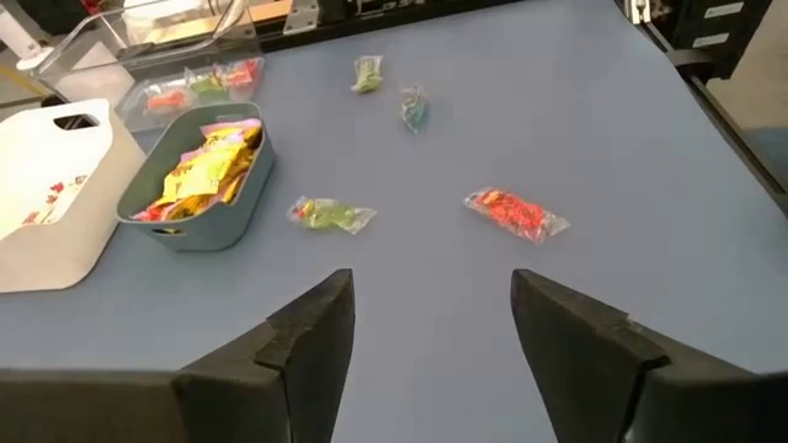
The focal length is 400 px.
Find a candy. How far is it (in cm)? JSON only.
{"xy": [521, 215], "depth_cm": 32.2}
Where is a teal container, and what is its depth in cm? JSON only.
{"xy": [209, 231], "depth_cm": 34.7}
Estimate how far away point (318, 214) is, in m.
0.364
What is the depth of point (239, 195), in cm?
36.0
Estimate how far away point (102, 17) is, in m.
0.556
